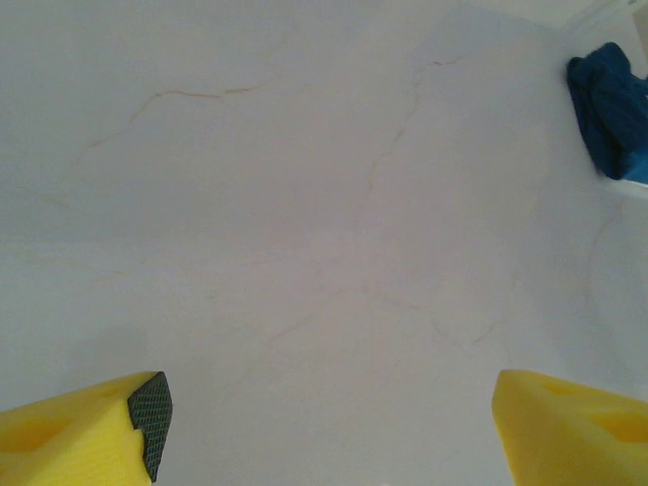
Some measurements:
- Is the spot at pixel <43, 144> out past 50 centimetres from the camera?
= no
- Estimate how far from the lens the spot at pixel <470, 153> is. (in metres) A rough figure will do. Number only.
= 0.36
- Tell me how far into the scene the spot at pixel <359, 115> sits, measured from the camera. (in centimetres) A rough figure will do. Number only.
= 31
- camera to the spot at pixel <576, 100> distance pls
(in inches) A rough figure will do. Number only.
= 18
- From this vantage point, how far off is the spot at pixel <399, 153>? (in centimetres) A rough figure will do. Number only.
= 32
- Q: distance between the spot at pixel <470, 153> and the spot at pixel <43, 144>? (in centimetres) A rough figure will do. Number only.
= 32
